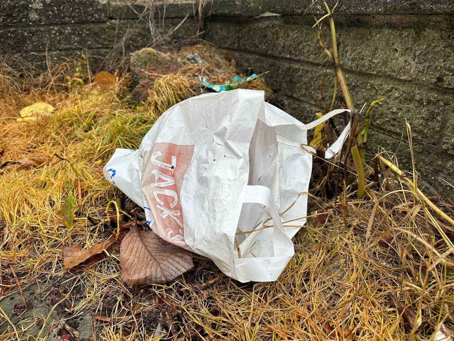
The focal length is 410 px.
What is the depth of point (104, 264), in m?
0.745
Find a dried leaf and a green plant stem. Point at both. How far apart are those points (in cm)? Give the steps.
Dried leaf: at (151, 258), depth ≈ 72.0 cm
Green plant stem: at (366, 130), depth ≈ 77.0 cm
Gap in the image plane ≈ 45.9 cm
Depth gap = 77.0 − 72.0 = 5.0 cm
Straight-line distance = √(gap in the image plane² + depth gap²) = √(45.9² + 5.0²) = 46.2 cm
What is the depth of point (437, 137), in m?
0.750
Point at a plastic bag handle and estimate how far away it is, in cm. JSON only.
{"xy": [272, 211], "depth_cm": 66.2}
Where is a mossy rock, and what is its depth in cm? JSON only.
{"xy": [149, 70], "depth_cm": 122.5}
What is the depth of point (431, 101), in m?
0.745
